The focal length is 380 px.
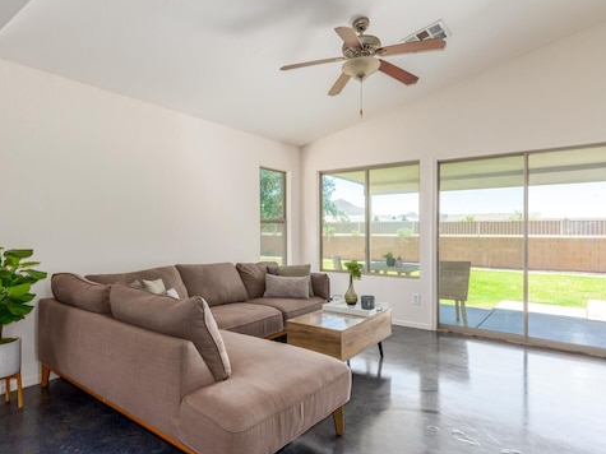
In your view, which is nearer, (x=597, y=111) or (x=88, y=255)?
(x=88, y=255)

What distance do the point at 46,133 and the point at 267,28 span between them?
2031 mm

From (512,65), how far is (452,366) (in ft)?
11.0

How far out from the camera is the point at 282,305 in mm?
4029

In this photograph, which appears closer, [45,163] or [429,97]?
[45,163]

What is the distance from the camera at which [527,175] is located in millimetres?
4532

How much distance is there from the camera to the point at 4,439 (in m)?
2.04

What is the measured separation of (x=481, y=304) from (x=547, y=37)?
293 centimetres

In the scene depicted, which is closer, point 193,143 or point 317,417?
point 317,417

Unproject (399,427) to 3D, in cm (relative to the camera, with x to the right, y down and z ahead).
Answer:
(59, 126, 240)

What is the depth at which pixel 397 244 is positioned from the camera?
5276mm

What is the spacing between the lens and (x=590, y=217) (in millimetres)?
4214

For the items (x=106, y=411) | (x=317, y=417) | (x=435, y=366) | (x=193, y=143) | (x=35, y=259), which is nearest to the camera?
(x=317, y=417)

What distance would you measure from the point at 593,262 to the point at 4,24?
217 inches

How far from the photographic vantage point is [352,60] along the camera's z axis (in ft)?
9.37

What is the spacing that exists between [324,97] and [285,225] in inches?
83.7

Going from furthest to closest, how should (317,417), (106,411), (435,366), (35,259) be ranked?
(435,366), (35,259), (106,411), (317,417)

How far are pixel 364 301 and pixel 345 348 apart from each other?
0.68 meters

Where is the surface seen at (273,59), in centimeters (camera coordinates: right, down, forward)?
(-28, -153, 349)

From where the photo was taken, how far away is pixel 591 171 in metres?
4.24

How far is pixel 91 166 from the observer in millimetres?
3335

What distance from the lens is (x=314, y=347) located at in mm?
3061

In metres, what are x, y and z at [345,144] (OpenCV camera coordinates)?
(0.58, -1.19, 5.63)
